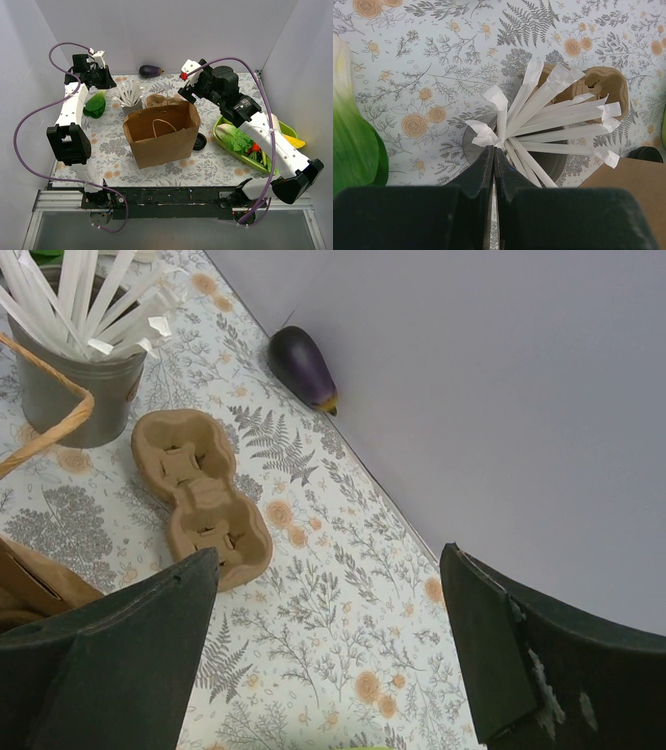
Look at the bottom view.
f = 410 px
In the left-right direction, the carrier at x=203, y=495 is displaced from the claw by 6 inches to the left.
Only counting the approach direction, the carrier at x=203, y=495 is forward of the fingertip plane by 8 inches.
